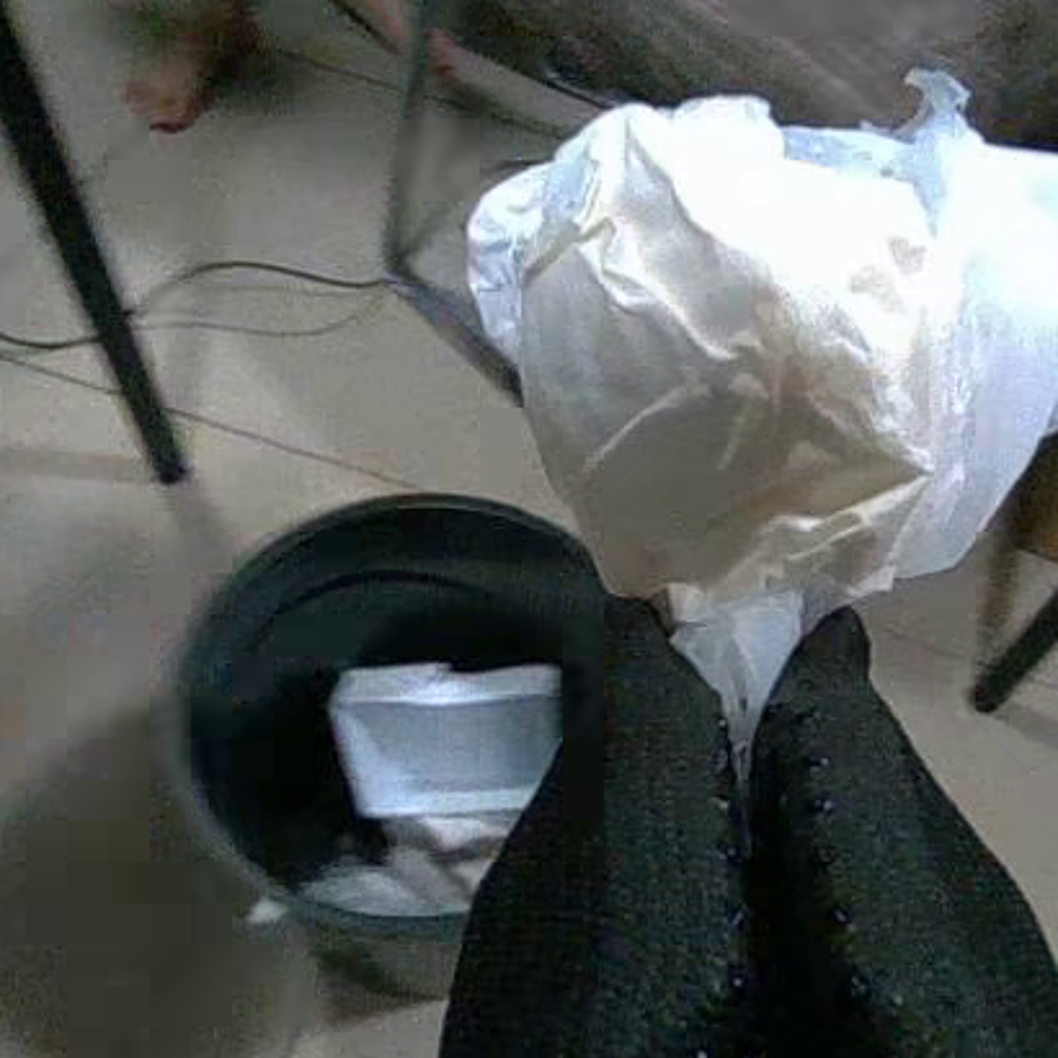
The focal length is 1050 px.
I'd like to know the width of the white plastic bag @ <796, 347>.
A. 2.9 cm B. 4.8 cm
B
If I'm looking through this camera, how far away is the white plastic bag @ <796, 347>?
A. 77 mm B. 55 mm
A
